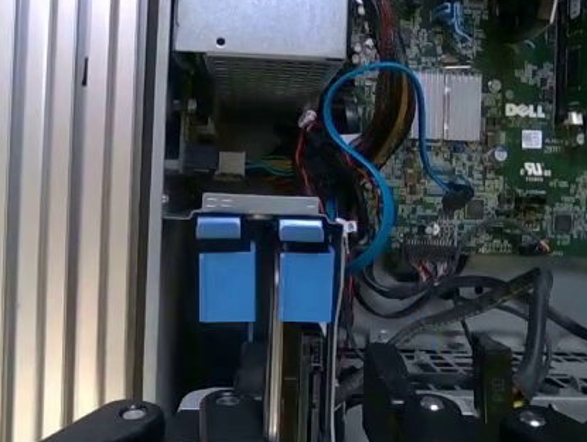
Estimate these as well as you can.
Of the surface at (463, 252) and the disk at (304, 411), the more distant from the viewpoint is the surface at (463, 252).
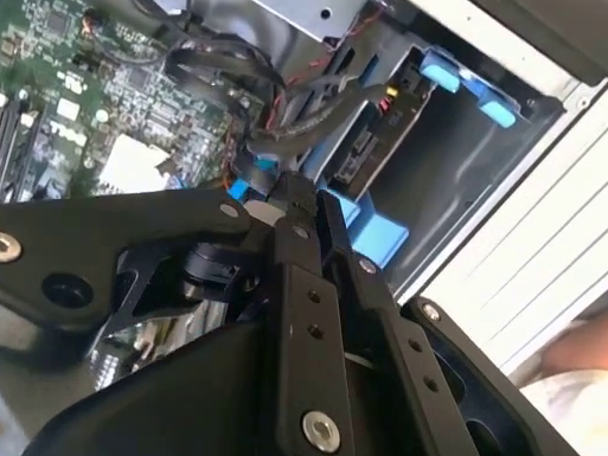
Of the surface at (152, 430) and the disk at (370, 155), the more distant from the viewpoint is the disk at (370, 155).
